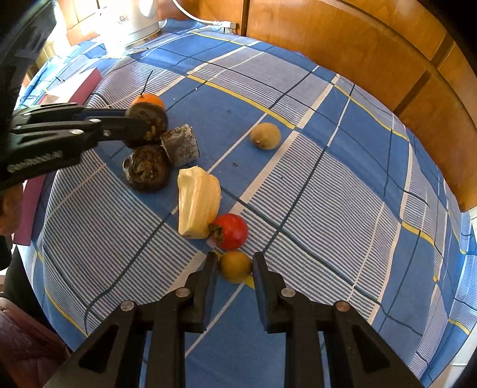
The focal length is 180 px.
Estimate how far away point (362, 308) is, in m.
0.124
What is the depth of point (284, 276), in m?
0.133
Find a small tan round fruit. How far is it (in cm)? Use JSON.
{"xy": [265, 136], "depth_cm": 15.5}
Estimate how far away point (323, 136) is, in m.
0.181
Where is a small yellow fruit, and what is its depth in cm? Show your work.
Pixel: (234, 263)
Endpoints: (223, 254), (247, 277)
Apparent size = √((247 - 223)² + (277 - 254)²) = 33 px
True size ≈ 2.3 cm
Distance = focal length × true size / apparent size = 180 × 2.3 / 33 = 12.5 cm
